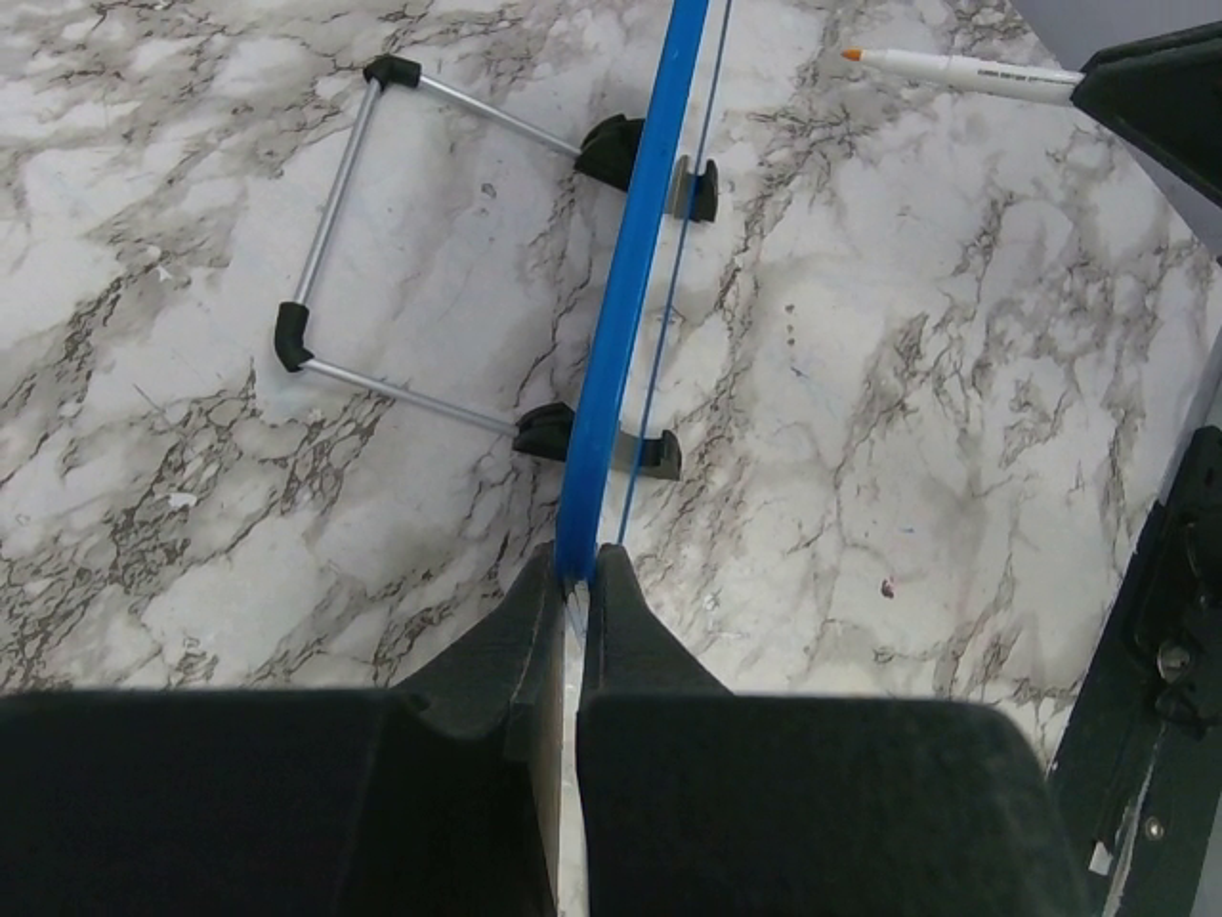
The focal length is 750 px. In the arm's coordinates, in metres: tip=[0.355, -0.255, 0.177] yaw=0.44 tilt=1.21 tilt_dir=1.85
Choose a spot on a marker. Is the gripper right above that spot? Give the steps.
Marker: at (1033, 85)
Going straight down, the gripper lands at: (440, 629)
Gap right in the picture ≈ 0.151 m
Gap up in the picture ≈ 0.166 m
Picture right, in the arm's axes = (cos(yaw), sin(yaw)) = (cos(0.44), sin(0.44)) = (0.905, 0.426)
Picture up, in the arm's axes = (-sin(yaw), cos(yaw)) = (-0.426, 0.905)
Move = gap right · picture right + gap up · picture up = 0.151 · (0.905, 0.426) + 0.166 · (-0.426, 0.905) = (0.066, 0.215) m
Goal = tip + move = (0.355, -0.255) + (0.066, 0.215) = (0.421, -0.040) m
Length of the move = √(0.066² + 0.215²) = 0.225 m
Lined up (within 0.02 m)? 0.225 ≥ 0.02, so no
